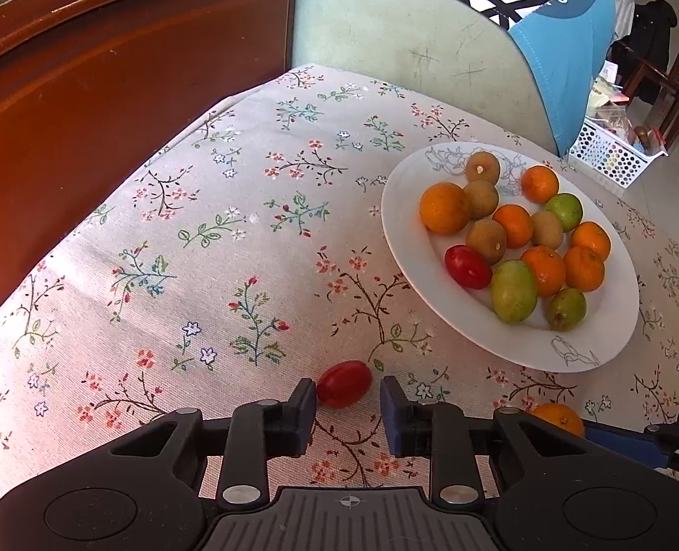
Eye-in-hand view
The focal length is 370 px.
is the camera less than 20 centimetres away from the point at 360,446
Answer: yep
Is the point at 663,319 or the point at 330,482 the nearer one?
Answer: the point at 330,482
Estimate how far the point at 330,482 lies from the point at 162,301 in the physical scene. In cm, please.
Answer: 13.1 centimetres
what depth is the point at 451,48 at
In cm, please.
Answer: 30.2 centimetres
How far is the point at 162,301 from where the picture was taken (cm)?
Answer: 19.2 centimetres
Could you estimate how far the point at 84,53 is from the camera (cm)?
Answer: 16.4 centimetres
What's the distance from my viewpoint to the point at 315,333 (cm)?
Answer: 19.1 centimetres
